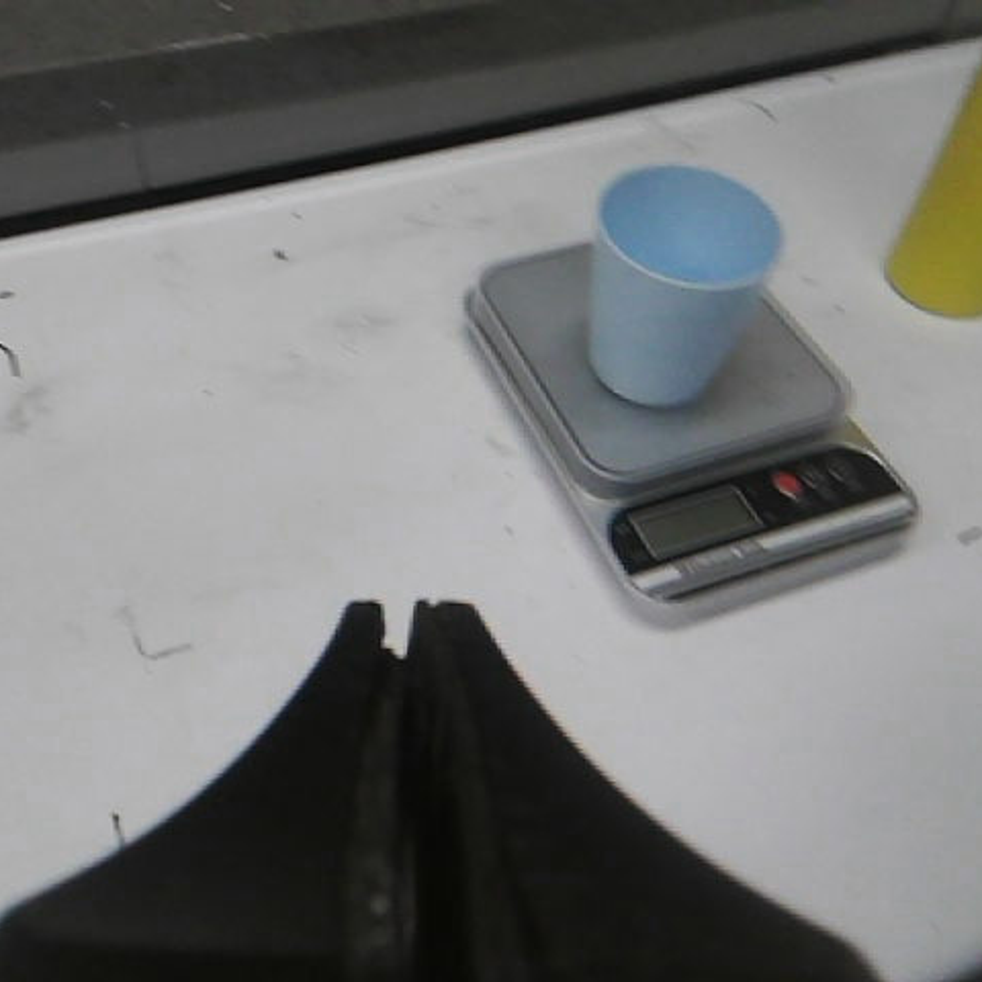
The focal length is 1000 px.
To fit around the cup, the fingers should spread 7 centimetres.
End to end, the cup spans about 10 centimetres.
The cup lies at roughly 45 centimetres from the camera.
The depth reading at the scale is 44 centimetres.
